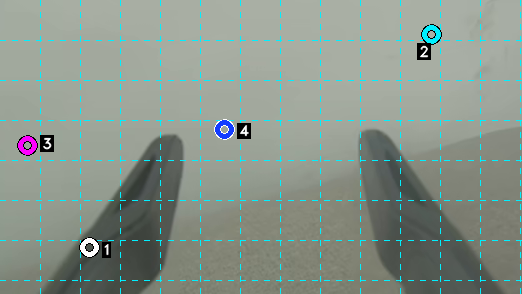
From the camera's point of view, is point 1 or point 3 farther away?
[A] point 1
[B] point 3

B

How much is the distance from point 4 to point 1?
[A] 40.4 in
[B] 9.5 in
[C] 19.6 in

C

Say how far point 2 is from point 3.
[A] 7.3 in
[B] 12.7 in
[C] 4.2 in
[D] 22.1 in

D

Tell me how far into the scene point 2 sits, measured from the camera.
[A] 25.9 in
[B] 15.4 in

A

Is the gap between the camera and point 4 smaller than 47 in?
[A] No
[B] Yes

B

